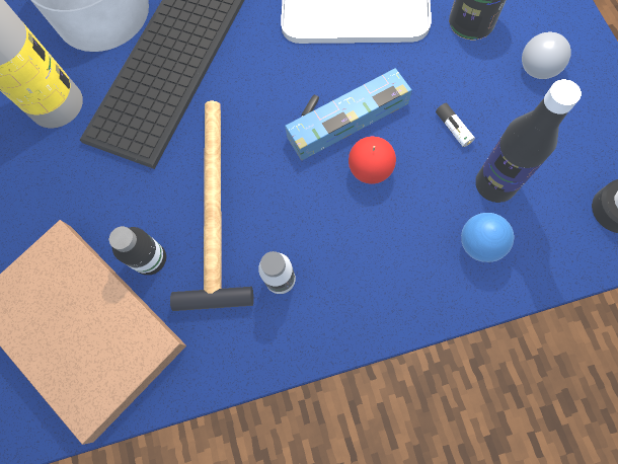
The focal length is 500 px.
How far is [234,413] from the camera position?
135.3cm

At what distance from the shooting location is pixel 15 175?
0.772 metres

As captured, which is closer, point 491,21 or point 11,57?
point 11,57

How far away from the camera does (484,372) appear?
135.3 cm

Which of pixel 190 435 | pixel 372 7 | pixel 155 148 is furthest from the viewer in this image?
pixel 190 435

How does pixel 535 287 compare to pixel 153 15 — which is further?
pixel 153 15

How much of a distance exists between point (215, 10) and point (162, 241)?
1.327 ft

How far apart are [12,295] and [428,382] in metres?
1.045

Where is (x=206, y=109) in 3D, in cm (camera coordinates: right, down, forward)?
(-15.8, -18.8, 76.5)

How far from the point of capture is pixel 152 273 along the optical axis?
70.5cm

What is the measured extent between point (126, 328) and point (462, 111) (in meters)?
0.582

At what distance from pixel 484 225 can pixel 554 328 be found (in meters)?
0.909

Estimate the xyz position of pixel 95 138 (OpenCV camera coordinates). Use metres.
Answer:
(-0.330, -0.145, 0.768)

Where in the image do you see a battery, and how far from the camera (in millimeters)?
(455, 125), 737 millimeters

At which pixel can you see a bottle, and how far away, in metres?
[277, 273], 0.610 metres

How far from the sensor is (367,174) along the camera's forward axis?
69.2 centimetres

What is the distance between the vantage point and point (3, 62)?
0.647m

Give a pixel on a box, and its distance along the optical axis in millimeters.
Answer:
[348, 113], 731 millimeters

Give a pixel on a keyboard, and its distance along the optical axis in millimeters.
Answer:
(162,74), 796 millimeters

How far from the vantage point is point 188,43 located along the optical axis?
813mm

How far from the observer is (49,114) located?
76.3 centimetres
